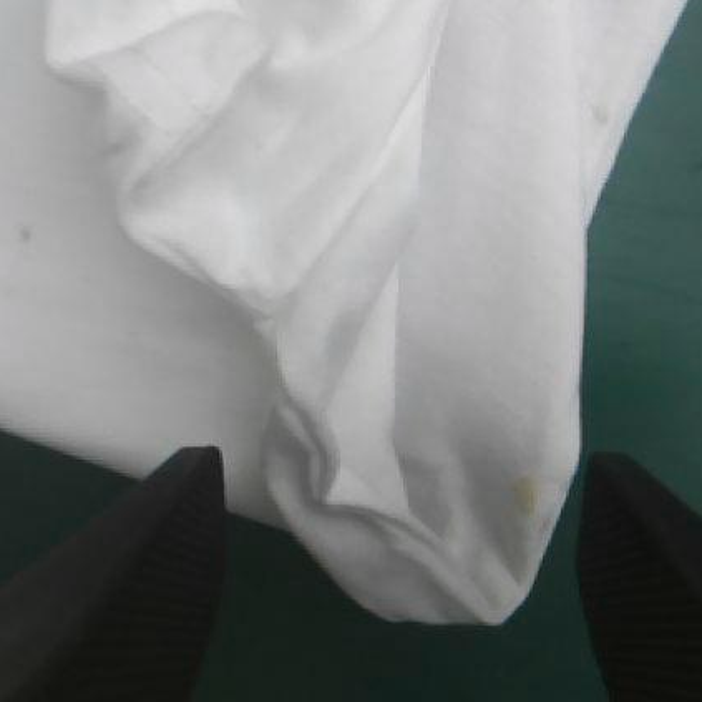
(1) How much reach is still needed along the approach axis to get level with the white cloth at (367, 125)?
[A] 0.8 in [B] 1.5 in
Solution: [B]
